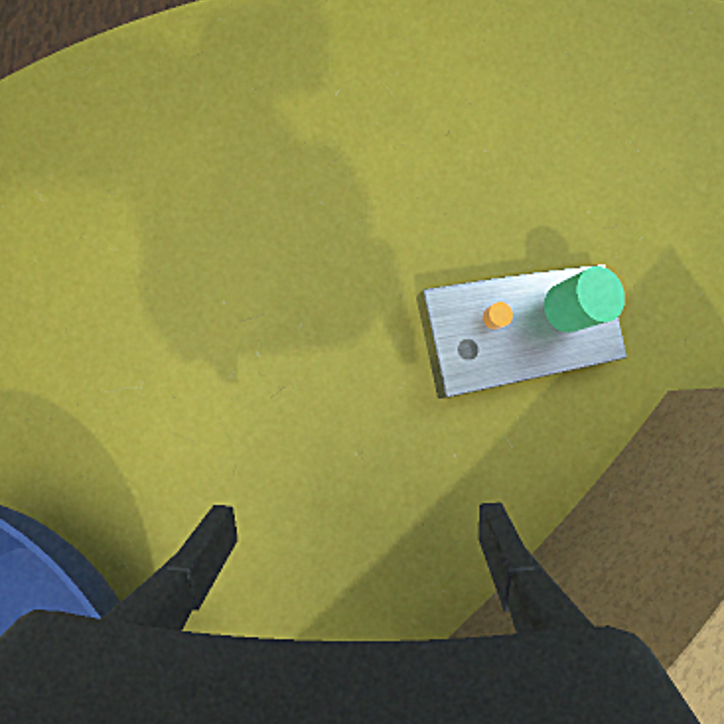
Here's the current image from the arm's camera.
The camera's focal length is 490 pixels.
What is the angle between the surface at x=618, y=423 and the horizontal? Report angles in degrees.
0 deg
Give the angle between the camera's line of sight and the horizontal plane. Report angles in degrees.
83 deg
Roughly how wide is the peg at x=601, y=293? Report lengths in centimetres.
2.3 centimeters
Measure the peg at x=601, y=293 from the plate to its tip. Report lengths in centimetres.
3.0 centimeters
